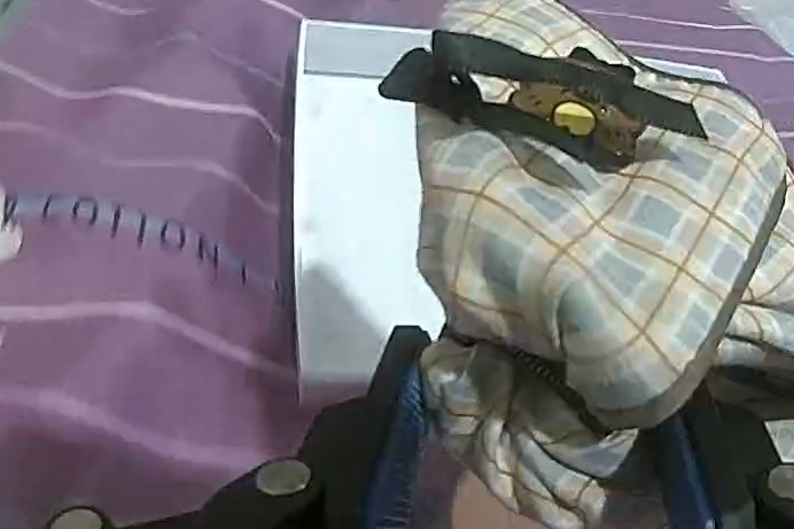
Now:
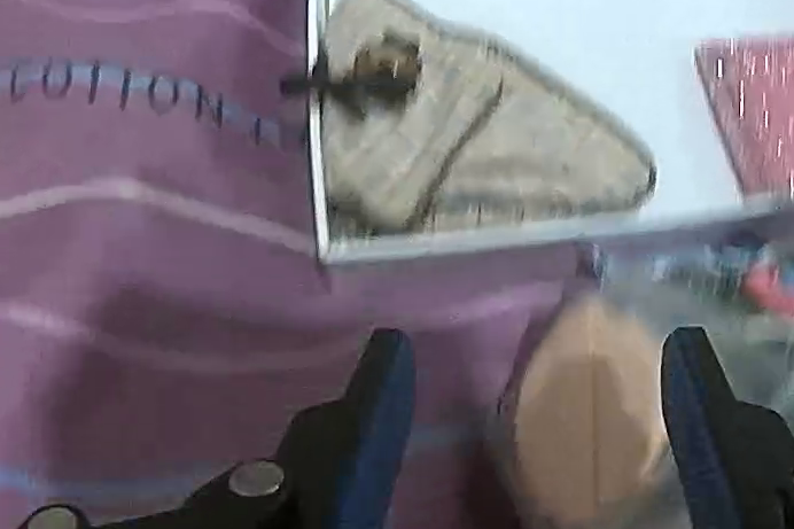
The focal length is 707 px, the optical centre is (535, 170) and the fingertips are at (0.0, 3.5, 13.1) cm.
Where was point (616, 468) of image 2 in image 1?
out of view
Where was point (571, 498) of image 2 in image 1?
out of view
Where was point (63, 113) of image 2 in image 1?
[89, 241]
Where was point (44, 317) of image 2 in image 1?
[71, 402]
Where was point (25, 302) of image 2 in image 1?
[54, 389]
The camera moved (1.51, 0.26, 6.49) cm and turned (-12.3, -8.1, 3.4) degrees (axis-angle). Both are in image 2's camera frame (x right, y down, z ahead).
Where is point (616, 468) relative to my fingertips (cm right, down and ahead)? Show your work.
Match in image 1: out of view, so can't triangulate
Estimated depth: about 14.6 cm
Right of the camera: about 1.8 cm
Down from the camera: about 6.6 cm
From the fingertips = (right, down, depth) - fingertips = (1.8, 6.6, 14.6) - (0.0, 3.5, 13.1) = (1.8, 3.1, 1.5) cm
Would closing now pinch that exact spot? no
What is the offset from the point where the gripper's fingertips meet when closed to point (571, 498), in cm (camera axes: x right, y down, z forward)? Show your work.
Match in image 1: out of view, so can't triangulate
Estimated depth: about 14.9 cm
Right of the camera: about 0.8 cm
Down from the camera: about 7.5 cm
From the fingertips = (right, down, depth) - fingertips = (0.8, 7.5, 14.9) - (0.0, 3.5, 13.1) = (0.8, 4.0, 1.8) cm
Would closing now pinch that exact spot? no
